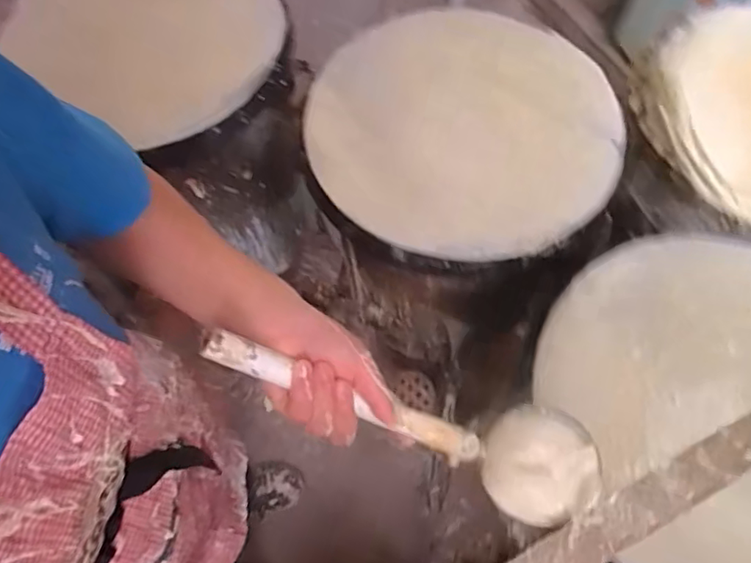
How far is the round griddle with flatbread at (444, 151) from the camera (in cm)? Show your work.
Endpoints: (302, 135), (626, 135)
Actual span ≈ 39.8 cm
Span in the image = 626 − 302 = 324 px
Focal length ≈ 580 px
Distance from the camera = focal length × actual span / span in the image = 580 × 39.8 / 324 = 71.2 cm
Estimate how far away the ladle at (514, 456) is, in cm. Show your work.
Endpoints: (211, 330), (578, 512)
Actual span ≈ 30.3 cm
Span in the image = √((578 − 211)² + (512 − 330)²) = 410 px
Distance from the camera = focal length × actual span / span in the image = 580 × 30.3 / 410 = 42.9 cm
